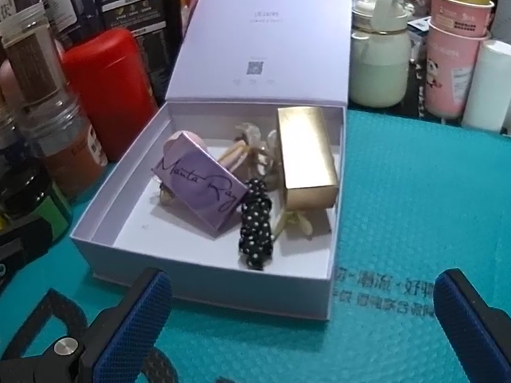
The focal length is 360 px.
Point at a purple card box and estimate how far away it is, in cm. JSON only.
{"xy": [187, 168], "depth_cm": 32.9}
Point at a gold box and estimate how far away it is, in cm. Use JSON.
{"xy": [309, 170], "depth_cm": 30.2}
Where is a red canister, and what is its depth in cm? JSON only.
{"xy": [103, 69], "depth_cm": 35.0}
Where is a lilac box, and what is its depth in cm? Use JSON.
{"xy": [270, 27], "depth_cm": 43.3}
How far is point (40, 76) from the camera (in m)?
0.292
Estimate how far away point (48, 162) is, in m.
0.323
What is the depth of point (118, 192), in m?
0.329
